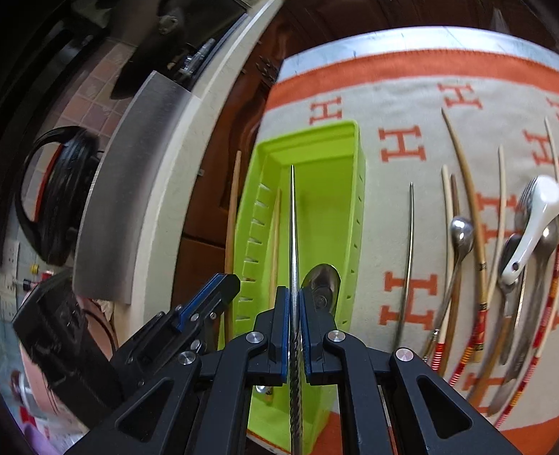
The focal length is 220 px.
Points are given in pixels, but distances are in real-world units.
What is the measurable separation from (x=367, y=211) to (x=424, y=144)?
0.097 m

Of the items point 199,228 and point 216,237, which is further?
point 216,237

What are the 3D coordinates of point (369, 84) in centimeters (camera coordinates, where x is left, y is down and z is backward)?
(-11.7, -19.5, -23.2)

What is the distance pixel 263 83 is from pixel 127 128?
298 mm

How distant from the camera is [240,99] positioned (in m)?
0.347

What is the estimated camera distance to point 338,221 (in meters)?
0.212

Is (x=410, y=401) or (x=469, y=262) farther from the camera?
(x=469, y=262)

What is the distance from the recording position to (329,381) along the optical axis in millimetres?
62

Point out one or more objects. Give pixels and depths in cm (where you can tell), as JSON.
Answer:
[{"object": "metal chopstick", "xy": [293, 216]}, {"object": "metal spoon", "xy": [324, 281], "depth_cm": 16.9}]

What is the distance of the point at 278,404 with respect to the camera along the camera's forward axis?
0.177 m

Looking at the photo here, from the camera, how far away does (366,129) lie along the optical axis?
22.1 centimetres

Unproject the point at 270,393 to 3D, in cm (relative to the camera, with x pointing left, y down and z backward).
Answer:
(1.2, 17.3, -18.3)

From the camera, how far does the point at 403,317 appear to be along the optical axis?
0.503 feet

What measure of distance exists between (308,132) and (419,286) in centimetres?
17.9

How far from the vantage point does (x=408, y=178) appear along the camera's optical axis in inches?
7.14

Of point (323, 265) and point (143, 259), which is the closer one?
point (323, 265)

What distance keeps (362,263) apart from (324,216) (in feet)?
0.205

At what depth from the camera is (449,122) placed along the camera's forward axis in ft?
0.533
